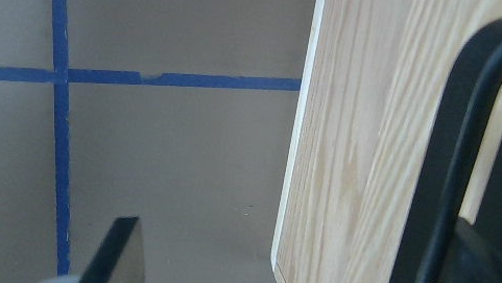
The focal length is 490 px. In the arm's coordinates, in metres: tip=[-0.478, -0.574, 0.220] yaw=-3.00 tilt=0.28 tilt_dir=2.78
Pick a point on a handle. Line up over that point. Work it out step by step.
Handle: at (448, 186)
Spot straight below the gripper: (202, 68)
Offset right in the picture ≈ 0.032 m
Offset up in the picture ≈ 0.029 m, after correcting for the viewing angle (in raw pixels, the point is below the landing spot)
Picture right, in the arm's axes = (cos(yaw), sin(yaw)) = (cos(-3.00), sin(-3.00)) = (-0.990, -0.141)
Picture up, in the arm's axes = (-sin(yaw), cos(yaw)) = (0.141, -0.990)
Move = offset right × picture right + offset up × picture up = 0.032 × (-0.990, -0.141) + 0.029 × (0.141, -0.990) = (-0.028, -0.033) m
Goal = tip + move = (-0.478, -0.574) + (-0.028, -0.033) = (-0.506, -0.607) m
Length of the move = √((-0.028)² + (-0.033)²) = 0.043 m
Lined up to begin with (within 0.02 m)? 0.043 ≥ 0.02, so no
